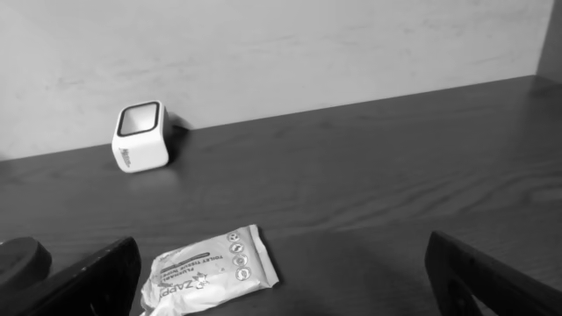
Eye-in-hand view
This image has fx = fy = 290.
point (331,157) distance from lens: 43.9 cm
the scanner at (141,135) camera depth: 46.9 cm
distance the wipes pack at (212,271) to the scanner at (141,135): 30.0 cm
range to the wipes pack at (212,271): 26.1 cm
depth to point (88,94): 56.6 cm
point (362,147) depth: 44.7 cm
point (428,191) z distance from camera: 34.3 cm
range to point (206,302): 24.9 cm
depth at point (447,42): 54.2 cm
